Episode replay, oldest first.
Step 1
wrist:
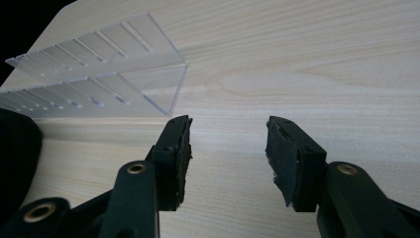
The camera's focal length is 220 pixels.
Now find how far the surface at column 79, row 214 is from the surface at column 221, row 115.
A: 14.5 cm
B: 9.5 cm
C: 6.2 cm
A: 14.5 cm
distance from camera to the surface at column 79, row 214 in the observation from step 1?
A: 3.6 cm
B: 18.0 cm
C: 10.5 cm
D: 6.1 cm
D: 6.1 cm
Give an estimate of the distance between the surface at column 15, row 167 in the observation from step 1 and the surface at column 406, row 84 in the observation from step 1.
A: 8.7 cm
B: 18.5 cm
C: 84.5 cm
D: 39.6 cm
D: 39.6 cm
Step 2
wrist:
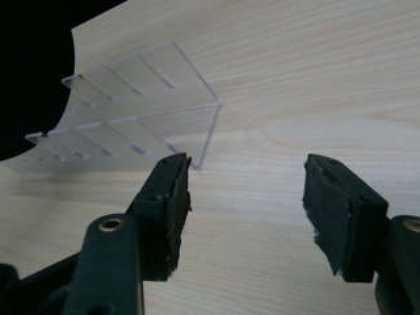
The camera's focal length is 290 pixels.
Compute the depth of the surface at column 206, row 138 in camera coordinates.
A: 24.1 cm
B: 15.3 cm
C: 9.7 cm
A: 24.1 cm
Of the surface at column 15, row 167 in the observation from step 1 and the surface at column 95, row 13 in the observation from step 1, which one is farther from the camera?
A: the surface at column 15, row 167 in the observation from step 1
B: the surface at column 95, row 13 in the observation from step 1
B: the surface at column 95, row 13 in the observation from step 1
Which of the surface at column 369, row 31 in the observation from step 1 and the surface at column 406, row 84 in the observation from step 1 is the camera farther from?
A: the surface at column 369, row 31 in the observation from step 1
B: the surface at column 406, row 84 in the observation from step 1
A: the surface at column 369, row 31 in the observation from step 1
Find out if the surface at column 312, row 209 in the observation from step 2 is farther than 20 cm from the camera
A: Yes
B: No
B: No
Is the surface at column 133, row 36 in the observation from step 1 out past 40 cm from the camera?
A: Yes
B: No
B: No
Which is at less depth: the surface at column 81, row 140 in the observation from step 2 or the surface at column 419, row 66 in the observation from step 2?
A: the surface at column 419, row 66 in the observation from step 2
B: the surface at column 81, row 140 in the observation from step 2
A: the surface at column 419, row 66 in the observation from step 2
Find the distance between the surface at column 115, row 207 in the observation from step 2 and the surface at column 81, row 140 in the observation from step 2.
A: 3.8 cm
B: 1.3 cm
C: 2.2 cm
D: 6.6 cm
D: 6.6 cm
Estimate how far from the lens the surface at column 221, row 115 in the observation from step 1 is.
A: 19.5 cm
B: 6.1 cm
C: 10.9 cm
A: 19.5 cm
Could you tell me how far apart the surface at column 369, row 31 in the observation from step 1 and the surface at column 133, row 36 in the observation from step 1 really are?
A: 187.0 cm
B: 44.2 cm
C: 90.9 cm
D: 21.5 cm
D: 21.5 cm
